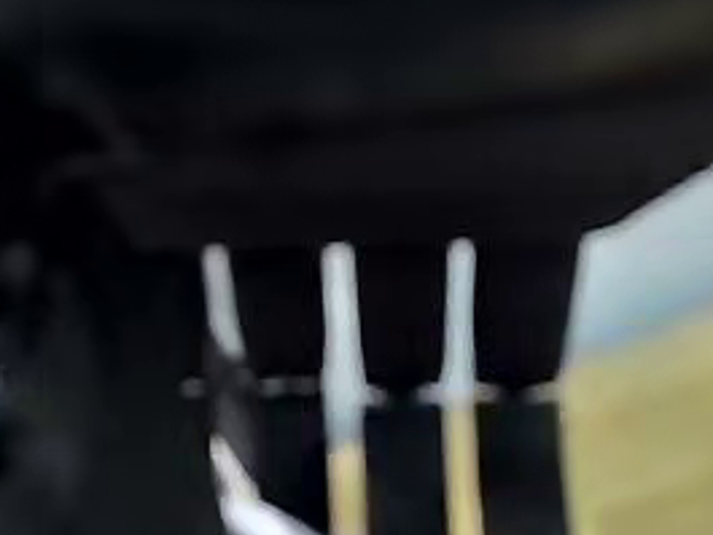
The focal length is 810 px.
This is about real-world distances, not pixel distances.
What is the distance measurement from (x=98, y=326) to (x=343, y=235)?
2.3 centimetres

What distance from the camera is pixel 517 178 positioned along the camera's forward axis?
0.068 m

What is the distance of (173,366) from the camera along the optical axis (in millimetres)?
74

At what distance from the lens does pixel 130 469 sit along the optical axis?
6.7 cm

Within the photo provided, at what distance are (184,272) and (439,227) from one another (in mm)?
25

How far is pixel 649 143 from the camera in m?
0.062

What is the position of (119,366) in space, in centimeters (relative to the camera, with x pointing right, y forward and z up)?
(-2.0, 6.8, -0.8)

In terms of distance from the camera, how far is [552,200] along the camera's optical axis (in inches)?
2.85

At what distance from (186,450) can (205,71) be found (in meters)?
0.036

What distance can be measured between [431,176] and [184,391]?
3.0cm

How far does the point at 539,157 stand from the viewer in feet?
0.212

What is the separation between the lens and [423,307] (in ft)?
0.401

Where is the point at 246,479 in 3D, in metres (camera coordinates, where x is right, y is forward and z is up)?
(-0.018, 0.127, -0.034)

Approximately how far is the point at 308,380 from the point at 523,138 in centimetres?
7.8

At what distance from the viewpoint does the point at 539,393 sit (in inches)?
4.97

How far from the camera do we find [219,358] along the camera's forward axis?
12.2 centimetres

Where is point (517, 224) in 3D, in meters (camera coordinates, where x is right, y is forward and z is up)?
(0.015, 0.076, 0.004)
